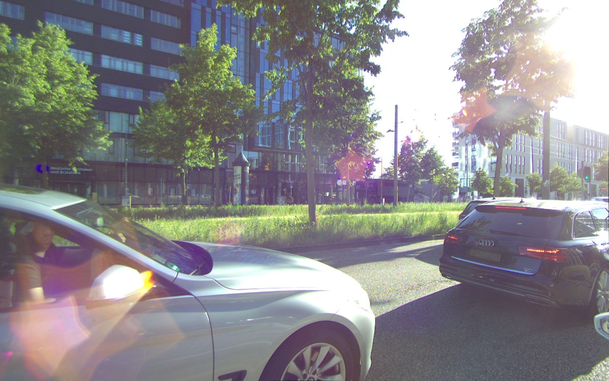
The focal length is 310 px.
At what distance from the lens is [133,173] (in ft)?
128

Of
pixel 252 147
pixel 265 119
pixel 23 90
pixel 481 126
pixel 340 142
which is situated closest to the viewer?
pixel 265 119

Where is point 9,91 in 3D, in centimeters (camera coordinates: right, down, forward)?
(-1272, -415, 1339)

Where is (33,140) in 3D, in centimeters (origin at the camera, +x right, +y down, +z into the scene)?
(-2290, -420, 2612)

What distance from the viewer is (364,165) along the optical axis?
1449 inches

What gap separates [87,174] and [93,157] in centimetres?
213

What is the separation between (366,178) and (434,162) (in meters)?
12.9

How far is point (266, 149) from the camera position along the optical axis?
48.8 meters

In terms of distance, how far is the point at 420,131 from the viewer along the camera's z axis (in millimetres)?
44084

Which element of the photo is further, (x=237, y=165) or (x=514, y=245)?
(x=237, y=165)

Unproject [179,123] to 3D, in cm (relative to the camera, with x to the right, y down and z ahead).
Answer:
(-728, -379, 1777)

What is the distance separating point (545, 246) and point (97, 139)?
3342 cm

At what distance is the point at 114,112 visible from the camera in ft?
124

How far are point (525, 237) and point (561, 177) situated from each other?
81.1m

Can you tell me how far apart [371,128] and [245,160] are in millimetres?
12385

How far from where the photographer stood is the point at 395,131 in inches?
1056

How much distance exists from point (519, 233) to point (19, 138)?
30314mm

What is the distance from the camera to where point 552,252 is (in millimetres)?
3683

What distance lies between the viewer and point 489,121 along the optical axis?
12.9 meters

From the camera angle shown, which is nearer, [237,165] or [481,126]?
[481,126]

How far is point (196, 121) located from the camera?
700 inches

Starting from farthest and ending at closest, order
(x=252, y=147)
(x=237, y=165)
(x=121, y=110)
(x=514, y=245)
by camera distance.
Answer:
(x=252, y=147) > (x=121, y=110) > (x=237, y=165) > (x=514, y=245)

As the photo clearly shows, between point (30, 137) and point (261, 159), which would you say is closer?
point (30, 137)
